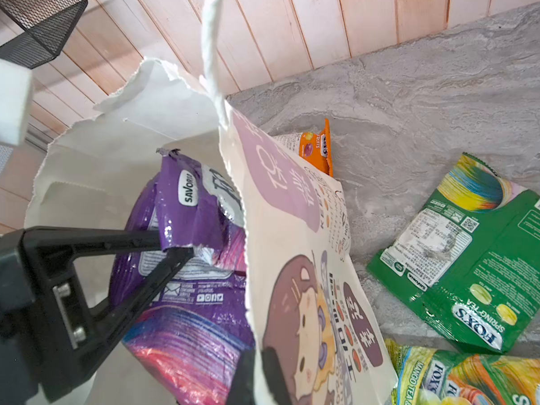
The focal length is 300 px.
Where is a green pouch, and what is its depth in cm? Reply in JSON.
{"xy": [490, 246], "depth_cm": 29.3}
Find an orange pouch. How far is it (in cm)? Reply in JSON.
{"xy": [311, 145], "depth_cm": 42.4}
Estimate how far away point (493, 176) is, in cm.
31.5
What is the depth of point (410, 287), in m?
0.321
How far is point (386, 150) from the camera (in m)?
0.409
